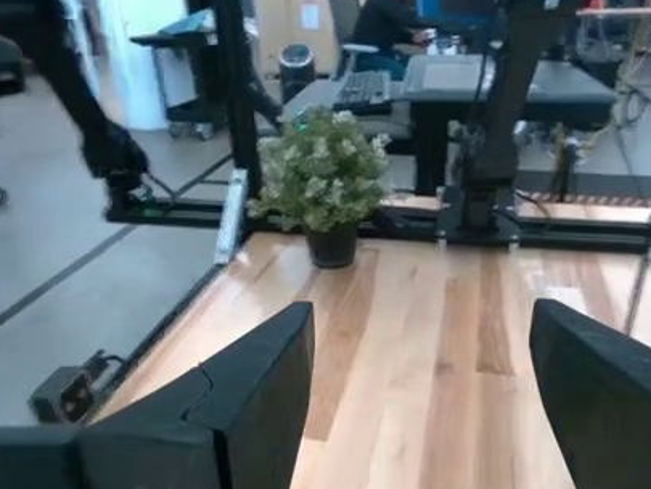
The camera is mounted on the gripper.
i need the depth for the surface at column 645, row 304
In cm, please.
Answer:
The surface at column 645, row 304 appears at a camera distance of 61.8 centimetres.
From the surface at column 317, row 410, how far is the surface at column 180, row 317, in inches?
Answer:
The distance separating the surface at column 317, row 410 and the surface at column 180, row 317 is roughly 9.8 inches.
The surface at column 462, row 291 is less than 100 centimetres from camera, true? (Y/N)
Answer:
Y
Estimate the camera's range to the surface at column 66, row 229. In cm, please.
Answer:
From the viewpoint of this photo, the surface at column 66, row 229 is 314.6 centimetres away.
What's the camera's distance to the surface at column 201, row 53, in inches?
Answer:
Seen from the camera, the surface at column 201, row 53 lies at a depth of 172.1 inches.
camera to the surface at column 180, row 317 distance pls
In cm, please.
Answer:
Seen from the camera, the surface at column 180, row 317 lies at a depth of 67.8 centimetres.
